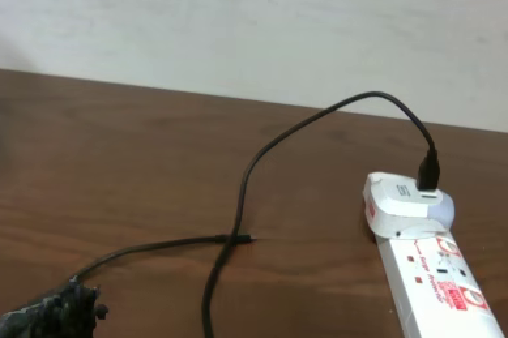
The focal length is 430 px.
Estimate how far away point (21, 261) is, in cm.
30.4
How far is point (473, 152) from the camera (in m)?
0.549
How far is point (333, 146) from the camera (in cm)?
51.1
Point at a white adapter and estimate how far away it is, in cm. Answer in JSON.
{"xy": [453, 337], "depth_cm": 26.5}
